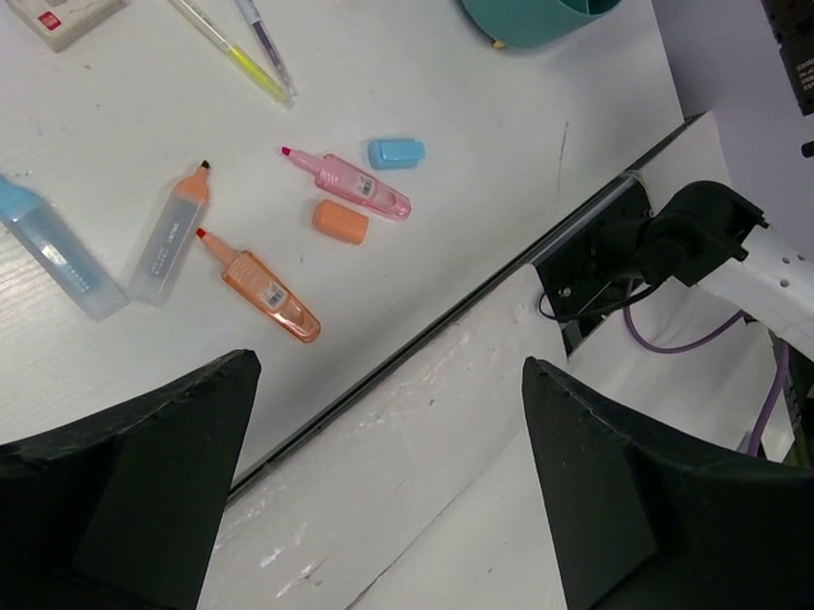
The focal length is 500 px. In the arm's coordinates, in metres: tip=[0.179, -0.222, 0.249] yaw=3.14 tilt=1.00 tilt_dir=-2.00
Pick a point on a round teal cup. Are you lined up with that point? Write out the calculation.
Round teal cup: at (524, 24)
Going straight down, the gripper lands at: (215, 330)
Offset right in the image: about 0.235 m
Offset up in the image: about 0.257 m
Image right, in the arm's axes = (cos(yaw), sin(yaw)) = (cos(3.14), sin(3.14)) = (-1.000, 0.002)
Image up, in the arm's axes = (-sin(yaw), cos(yaw)) = (-0.002, -1.000)
Move = offset right * image right + offset up * image up = 0.235 * (-1.000, 0.002) + 0.257 * (-0.002, -1.000) = (-0.236, -0.257) m
New position = tip + move = (0.179, -0.222) + (-0.236, -0.257) = (-0.057, -0.479) m
Distance to move = sqrt((-0.236)^2 + (-0.257)^2) = 0.349 m
Lined up (within 0.02 m)? 0.349 >= 0.02, so no
